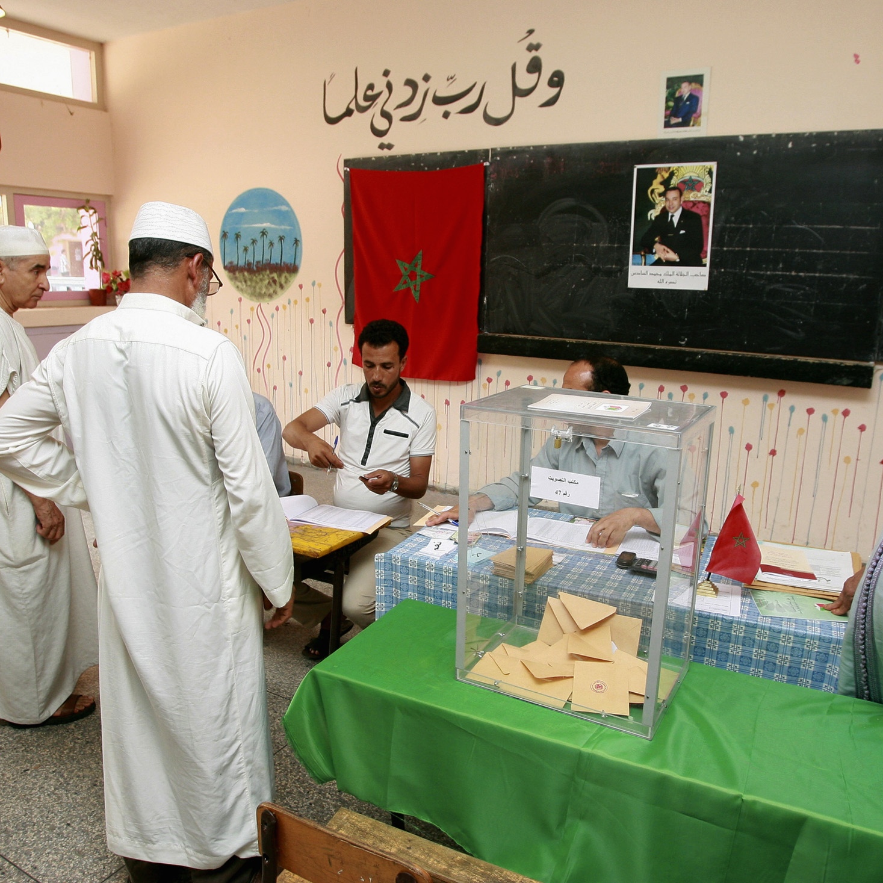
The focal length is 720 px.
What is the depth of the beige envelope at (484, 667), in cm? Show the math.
Edges: (467, 677), (505, 677)
True size ≈ 7.6 cm
Size in pixels = 505 − 467 = 38 px
Depth = focal length × true size ÷ size in pixels = 720 × 7.6 ÷ 38 = 144.0 cm
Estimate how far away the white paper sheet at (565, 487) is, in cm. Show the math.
Edges: (530, 480), (600, 492)
True size ≈ 13.3 cm
Size in pixels = √((600 − 530)² + (492 − 480)²) = 71 px
Depth = focal length × true size ÷ size in pixels = 720 × 13.3 ÷ 71 = 134.9 cm
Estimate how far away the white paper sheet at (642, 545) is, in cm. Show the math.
Edges: (618, 546), (658, 559)
True size ≈ 7.8 cm
Size in pixels = √((658 − 618)² + (559 − 546)²) = 42 px
Depth = focal length × true size ÷ size in pixels = 720 × 7.8 ÷ 42 = 133.7 cm
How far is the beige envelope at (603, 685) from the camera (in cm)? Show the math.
Edges: (571, 694), (629, 694)
True size ≈ 10.8 cm
Size in pixels = 629 − 571 = 58 px
Depth = focal length × true size ÷ size in pixels = 720 × 10.8 ÷ 58 = 134.1 cm
